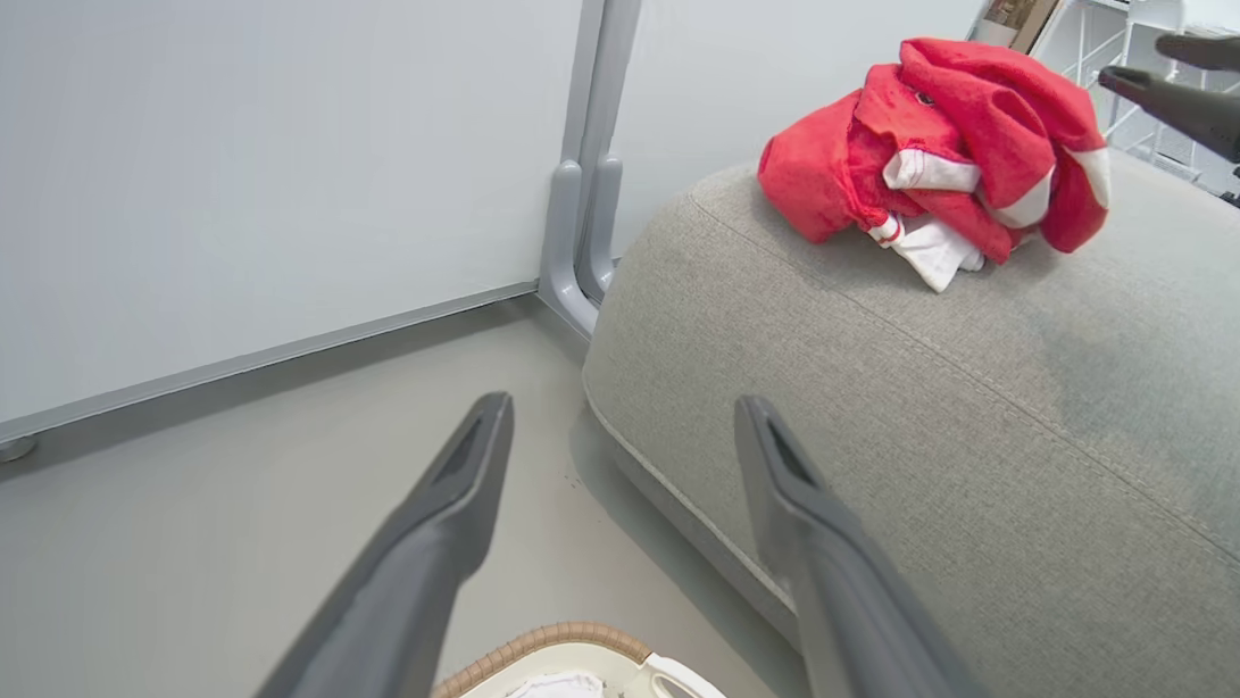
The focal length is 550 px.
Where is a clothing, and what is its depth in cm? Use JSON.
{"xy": [963, 148], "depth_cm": 32.3}
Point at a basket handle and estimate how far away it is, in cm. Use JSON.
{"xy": [665, 669], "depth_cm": 34.5}
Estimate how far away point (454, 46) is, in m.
0.499
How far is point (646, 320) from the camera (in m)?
0.453
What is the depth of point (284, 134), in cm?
45.7
